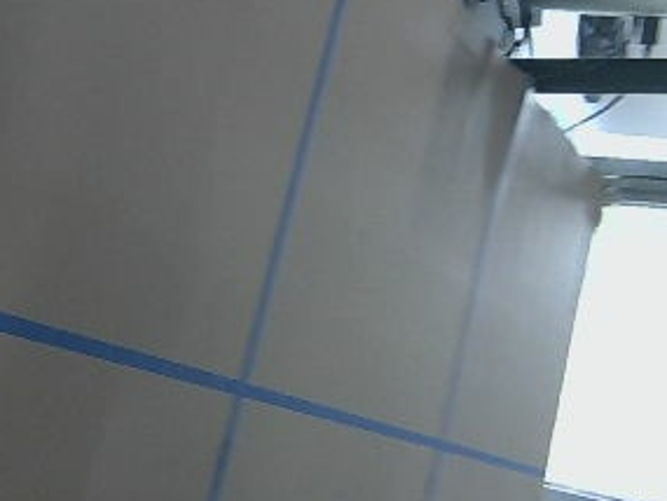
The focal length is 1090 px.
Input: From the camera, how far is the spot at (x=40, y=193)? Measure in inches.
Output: Roughly 22.5in.
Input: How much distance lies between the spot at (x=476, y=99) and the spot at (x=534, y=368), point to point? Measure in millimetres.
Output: 409mm or so.
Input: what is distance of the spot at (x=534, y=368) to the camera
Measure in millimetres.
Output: Roughly 1355mm.
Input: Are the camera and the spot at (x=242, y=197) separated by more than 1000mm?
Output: Nope
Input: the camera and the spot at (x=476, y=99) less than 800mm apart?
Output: Nope
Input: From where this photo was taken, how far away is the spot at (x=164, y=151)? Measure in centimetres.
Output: It's 66.2cm away.
